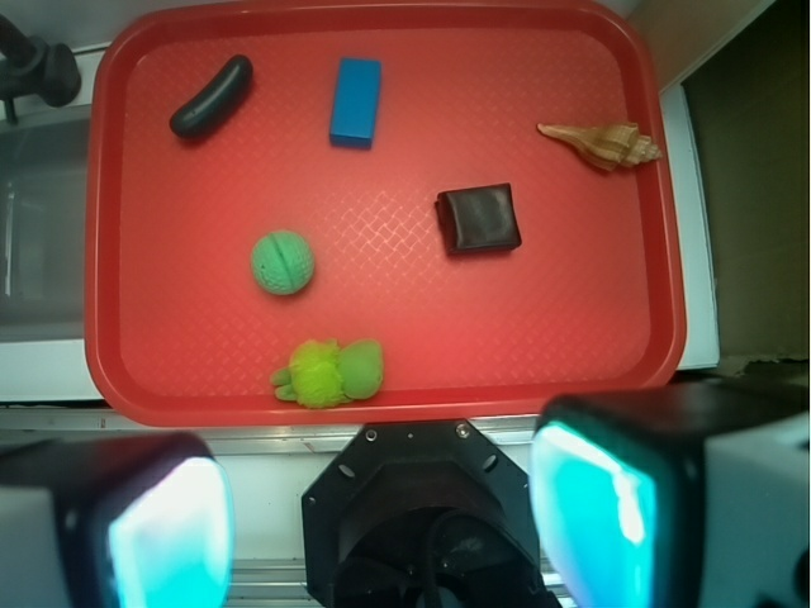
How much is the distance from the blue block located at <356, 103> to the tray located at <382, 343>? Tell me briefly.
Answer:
Around 0.165 m.
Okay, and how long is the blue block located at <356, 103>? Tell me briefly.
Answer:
Somewhere around 0.063 m.
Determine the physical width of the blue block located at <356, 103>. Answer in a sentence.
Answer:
I'd put it at 0.029 m.
